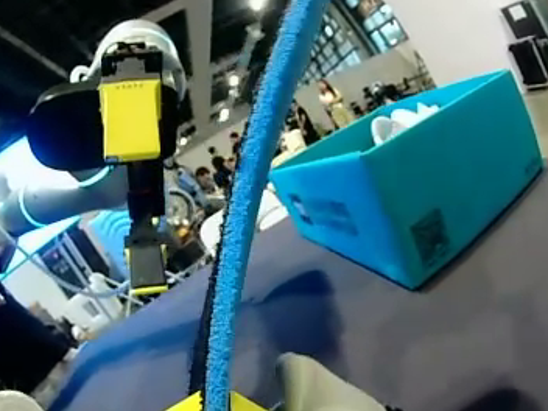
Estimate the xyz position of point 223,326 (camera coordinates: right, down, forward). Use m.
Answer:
(-0.012, 0.028, 0.073)

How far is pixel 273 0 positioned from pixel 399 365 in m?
7.879

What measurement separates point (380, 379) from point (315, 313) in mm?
145

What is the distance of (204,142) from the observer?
656.9 cm

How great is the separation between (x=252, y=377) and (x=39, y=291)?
4469 millimetres

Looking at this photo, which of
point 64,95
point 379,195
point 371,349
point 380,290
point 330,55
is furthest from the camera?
point 330,55

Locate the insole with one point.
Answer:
(246,156)

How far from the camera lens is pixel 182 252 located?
8.657 ft

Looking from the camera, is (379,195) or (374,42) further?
(374,42)

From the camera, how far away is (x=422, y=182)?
28.8cm

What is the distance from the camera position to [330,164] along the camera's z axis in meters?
0.330

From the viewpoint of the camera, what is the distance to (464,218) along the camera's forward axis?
30.6cm

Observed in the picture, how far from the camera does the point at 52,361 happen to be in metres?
0.682

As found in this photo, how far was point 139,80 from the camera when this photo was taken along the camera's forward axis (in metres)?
0.129

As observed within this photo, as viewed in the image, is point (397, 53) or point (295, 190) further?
point (397, 53)

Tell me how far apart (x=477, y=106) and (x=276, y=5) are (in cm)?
777.7

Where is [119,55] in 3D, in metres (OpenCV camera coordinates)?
(-0.081, -0.090, 0.157)

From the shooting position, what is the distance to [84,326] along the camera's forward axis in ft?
12.272
